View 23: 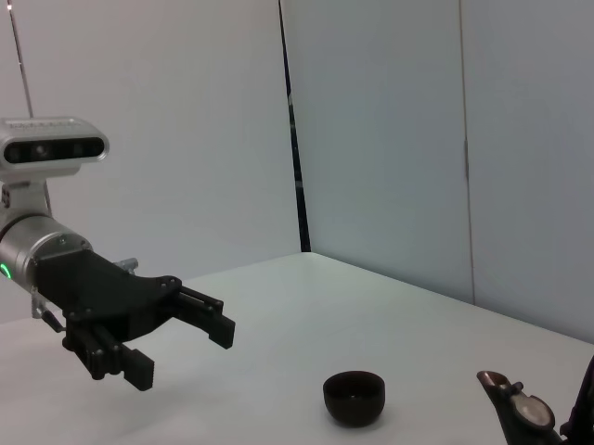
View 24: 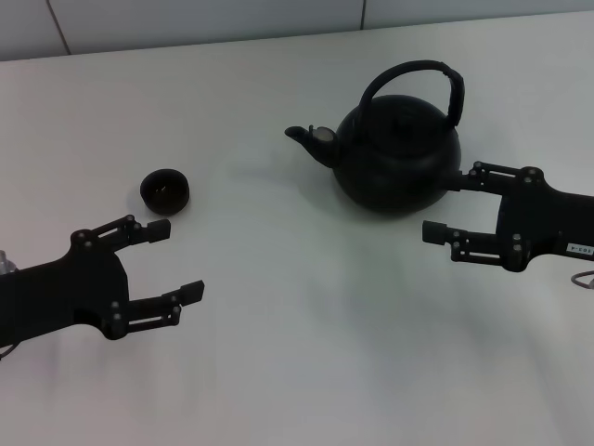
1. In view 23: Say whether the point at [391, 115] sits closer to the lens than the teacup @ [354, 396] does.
Nope
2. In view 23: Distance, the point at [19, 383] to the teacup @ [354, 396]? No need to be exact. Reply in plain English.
Best guess: 363 mm.
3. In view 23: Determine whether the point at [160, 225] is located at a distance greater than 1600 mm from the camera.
Nope
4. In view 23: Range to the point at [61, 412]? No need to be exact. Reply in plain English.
About 523 mm from the camera.
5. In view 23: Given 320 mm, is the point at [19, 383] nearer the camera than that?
Nope
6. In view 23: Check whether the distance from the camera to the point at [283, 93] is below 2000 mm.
Yep
